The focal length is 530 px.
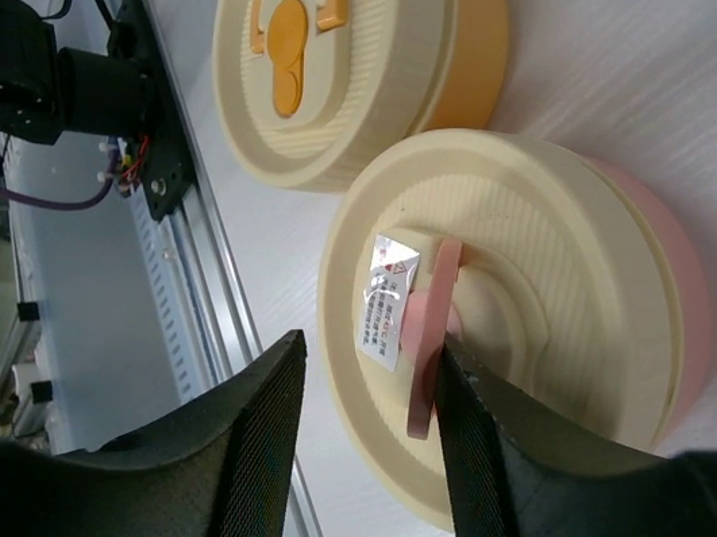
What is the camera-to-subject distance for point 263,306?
0.340m

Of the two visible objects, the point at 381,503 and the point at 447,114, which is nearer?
the point at 447,114

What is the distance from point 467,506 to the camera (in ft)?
0.333

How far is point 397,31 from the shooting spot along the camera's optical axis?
0.516 ft

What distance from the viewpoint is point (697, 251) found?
0.506 ft

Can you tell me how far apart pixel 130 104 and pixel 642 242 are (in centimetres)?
40.7

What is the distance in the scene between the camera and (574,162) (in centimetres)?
12.9

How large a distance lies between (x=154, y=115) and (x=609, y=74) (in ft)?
1.186

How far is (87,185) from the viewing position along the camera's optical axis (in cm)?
58.9

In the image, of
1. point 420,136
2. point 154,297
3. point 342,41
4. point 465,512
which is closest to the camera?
point 465,512

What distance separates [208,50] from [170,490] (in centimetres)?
38.0

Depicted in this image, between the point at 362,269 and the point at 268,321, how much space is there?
170 millimetres

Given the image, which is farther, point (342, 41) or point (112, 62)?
point (112, 62)

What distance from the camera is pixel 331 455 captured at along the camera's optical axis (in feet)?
0.970

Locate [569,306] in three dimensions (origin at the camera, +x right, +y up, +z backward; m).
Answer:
(0.051, -0.009, -0.125)

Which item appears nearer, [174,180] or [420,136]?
[420,136]

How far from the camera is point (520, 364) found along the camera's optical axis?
5.30 inches

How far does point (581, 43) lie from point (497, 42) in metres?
0.029

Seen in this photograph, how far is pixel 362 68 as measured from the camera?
0.174 m

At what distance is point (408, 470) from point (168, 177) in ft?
1.081

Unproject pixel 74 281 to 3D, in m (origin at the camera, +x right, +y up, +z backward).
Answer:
(-0.336, -0.015, -0.640)

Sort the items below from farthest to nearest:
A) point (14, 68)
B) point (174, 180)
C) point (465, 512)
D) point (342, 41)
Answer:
point (174, 180) > point (14, 68) > point (342, 41) > point (465, 512)

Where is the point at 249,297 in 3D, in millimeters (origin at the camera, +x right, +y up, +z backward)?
(-72, -19, -355)
